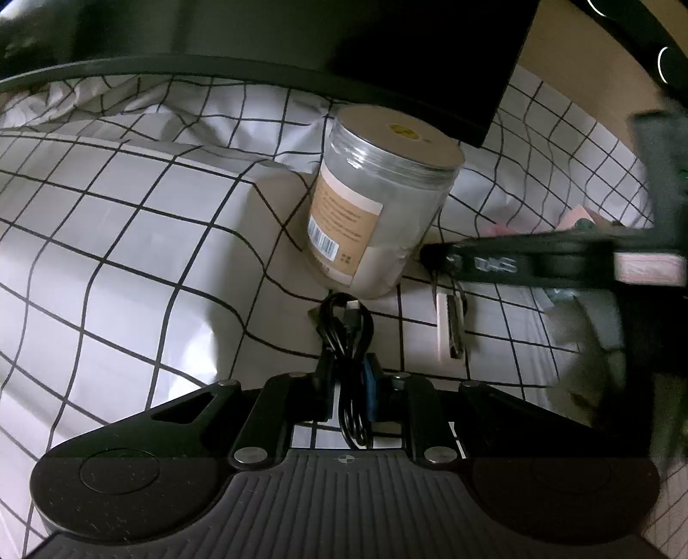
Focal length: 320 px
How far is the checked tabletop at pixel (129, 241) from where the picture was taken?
13.7 centimeters.
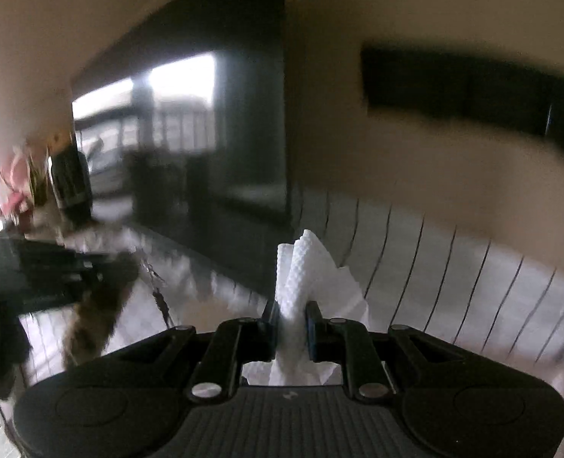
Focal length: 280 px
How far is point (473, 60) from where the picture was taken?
19.4 centimeters.
